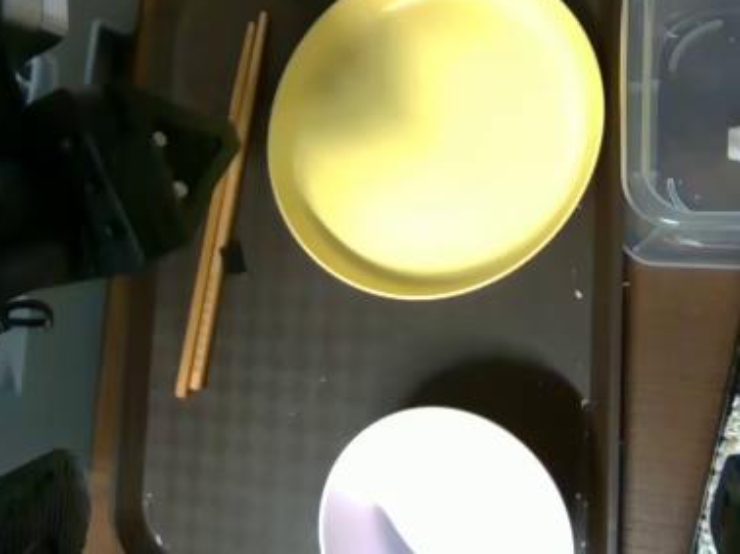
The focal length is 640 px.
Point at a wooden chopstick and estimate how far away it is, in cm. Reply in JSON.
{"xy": [194, 359], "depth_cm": 39.1}
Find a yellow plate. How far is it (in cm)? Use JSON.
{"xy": [433, 141], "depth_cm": 35.1}
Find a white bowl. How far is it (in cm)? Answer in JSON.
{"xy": [447, 547], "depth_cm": 32.3}
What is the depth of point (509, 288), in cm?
33.1
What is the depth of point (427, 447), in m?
0.31
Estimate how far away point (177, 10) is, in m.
0.42
